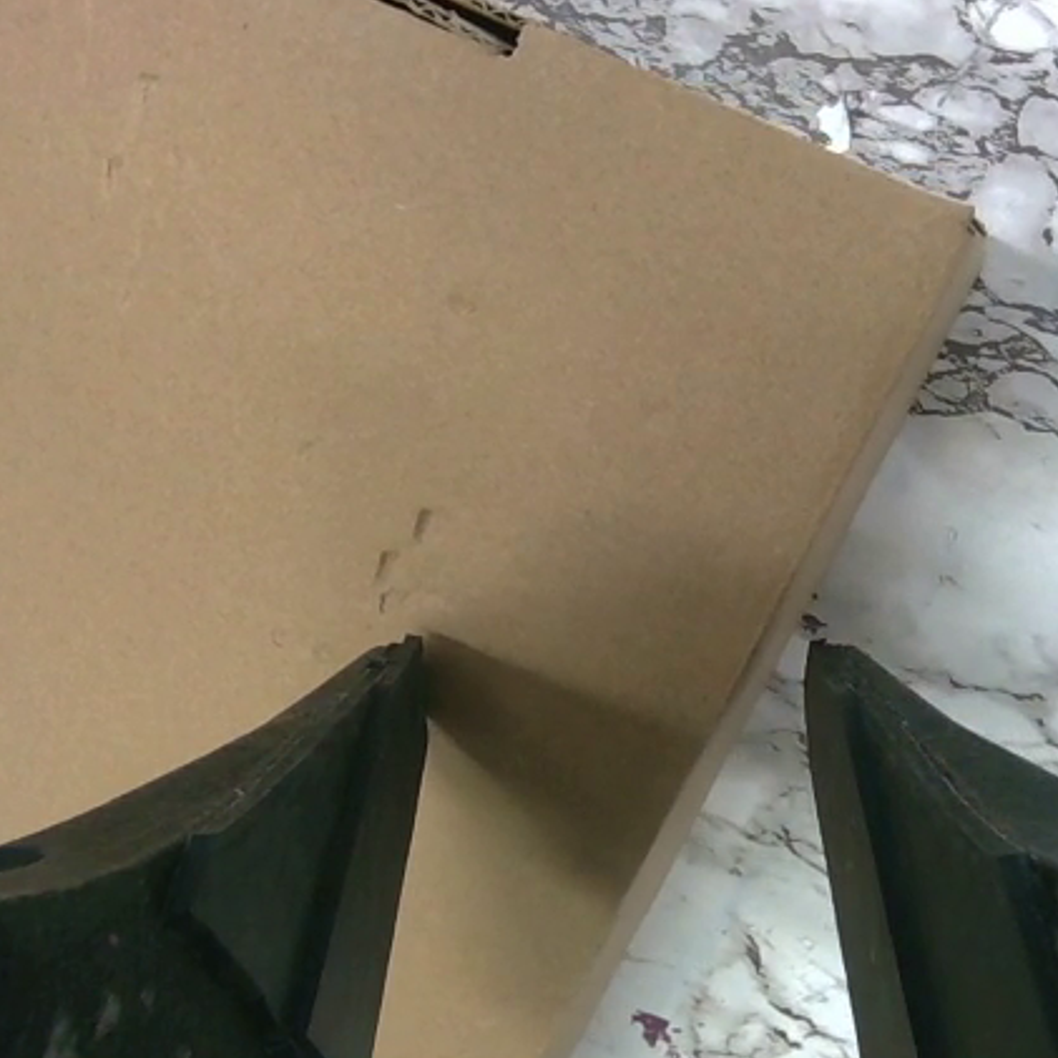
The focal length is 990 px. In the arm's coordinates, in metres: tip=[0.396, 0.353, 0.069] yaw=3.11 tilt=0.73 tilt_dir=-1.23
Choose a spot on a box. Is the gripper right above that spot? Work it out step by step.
Box: pixel (345, 317)
Spot straight below the gripper: (625, 669)
Offset right in the image ≈ -0.037 m
Offset up in the image ≈ 0.053 m
Image right, in the arm's axes = (cos(yaw), sin(yaw)) = (cos(3.11), sin(3.11)) = (-1.000, 0.032)
Image up, in the arm's axes = (-sin(yaw), cos(yaw)) = (-0.032, -1.000)
Move = offset right × image right + offset up × image up = -0.037 × (-1.000, 0.032) + 0.053 × (-0.032, -1.000) = (0.035, -0.054) m
Goal = tip + move = (0.396, 0.353) + (0.035, -0.054) = (0.431, 0.299) m
Distance to move = √(0.035² + (-0.054)²) = 0.064 m
Lined up (within 0.02 m)? 0.064 ≥ 0.02, so no
